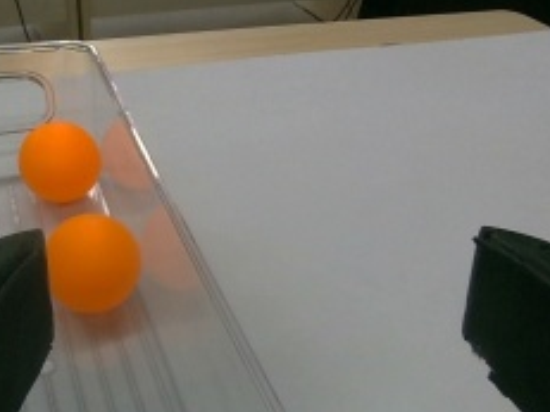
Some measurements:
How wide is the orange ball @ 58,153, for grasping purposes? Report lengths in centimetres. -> 3.8
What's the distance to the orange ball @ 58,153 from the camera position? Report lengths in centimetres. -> 24.8
